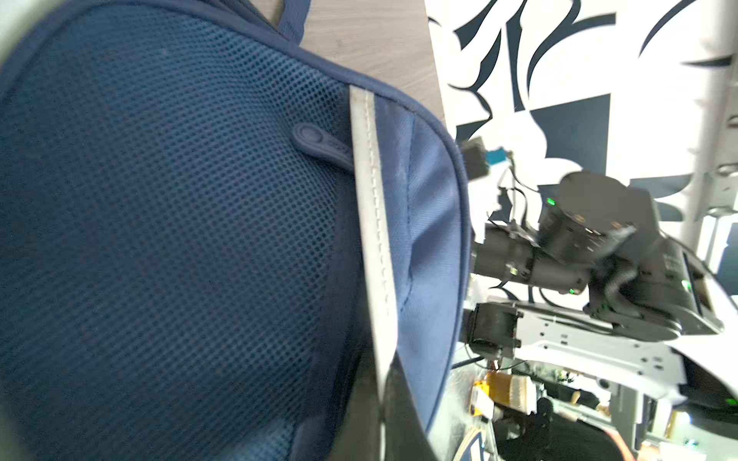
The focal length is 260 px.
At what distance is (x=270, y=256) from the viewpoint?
80 millimetres

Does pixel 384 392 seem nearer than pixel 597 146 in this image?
Yes

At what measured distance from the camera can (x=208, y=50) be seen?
0.284ft

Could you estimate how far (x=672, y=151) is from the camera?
0.470 metres

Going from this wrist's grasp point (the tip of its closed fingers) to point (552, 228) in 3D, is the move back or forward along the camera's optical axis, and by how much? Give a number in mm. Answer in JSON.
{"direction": "forward", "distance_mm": 114}

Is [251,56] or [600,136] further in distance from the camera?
[600,136]

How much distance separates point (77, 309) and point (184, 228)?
0.030 metres

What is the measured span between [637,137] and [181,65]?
0.692m

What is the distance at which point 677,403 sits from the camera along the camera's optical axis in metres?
0.336

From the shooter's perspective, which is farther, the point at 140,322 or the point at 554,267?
the point at 554,267

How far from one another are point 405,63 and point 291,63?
1.381 feet

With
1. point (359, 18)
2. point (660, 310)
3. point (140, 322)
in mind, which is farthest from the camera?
point (359, 18)

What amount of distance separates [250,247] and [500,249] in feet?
0.783

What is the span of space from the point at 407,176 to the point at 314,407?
0.261ft

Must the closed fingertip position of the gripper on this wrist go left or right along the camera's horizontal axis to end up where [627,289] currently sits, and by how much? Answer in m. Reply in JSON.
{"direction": "right", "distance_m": 0.215}

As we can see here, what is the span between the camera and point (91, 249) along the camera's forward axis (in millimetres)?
66

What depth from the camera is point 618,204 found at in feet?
0.604

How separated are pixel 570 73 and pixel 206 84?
0.630 meters

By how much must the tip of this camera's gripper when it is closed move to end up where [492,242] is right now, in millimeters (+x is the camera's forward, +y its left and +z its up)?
(162, -116, 32)

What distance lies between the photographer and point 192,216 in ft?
0.240

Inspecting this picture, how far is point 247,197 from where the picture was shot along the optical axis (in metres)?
0.079

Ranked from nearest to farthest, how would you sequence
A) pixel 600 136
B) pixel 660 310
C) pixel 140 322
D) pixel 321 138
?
pixel 140 322 < pixel 321 138 < pixel 660 310 < pixel 600 136

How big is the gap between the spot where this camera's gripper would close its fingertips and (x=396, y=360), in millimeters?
19

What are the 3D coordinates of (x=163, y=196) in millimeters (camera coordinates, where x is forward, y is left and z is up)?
(71, 59, 7)

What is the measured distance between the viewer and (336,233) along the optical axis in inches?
3.47

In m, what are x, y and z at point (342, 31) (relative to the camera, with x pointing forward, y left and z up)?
(0.324, 0.042, 0.223)

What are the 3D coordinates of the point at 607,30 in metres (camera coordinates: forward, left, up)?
(0.439, -0.395, 0.305)
